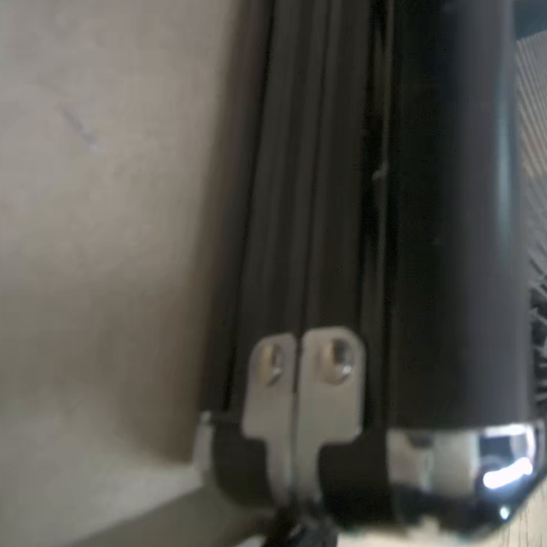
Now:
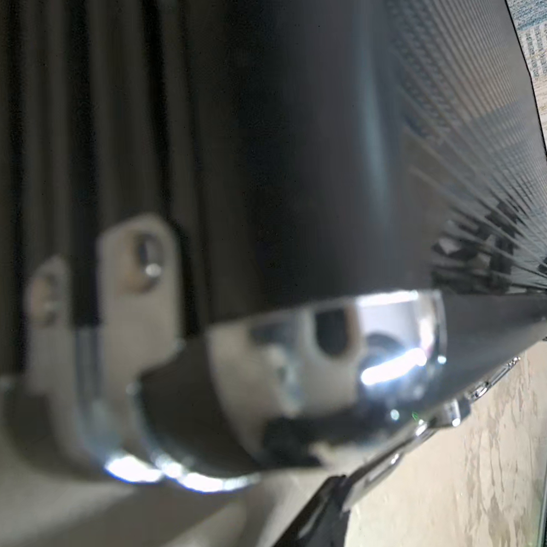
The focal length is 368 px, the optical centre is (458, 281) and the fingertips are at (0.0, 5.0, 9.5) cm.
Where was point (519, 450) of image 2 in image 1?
[544, 525]
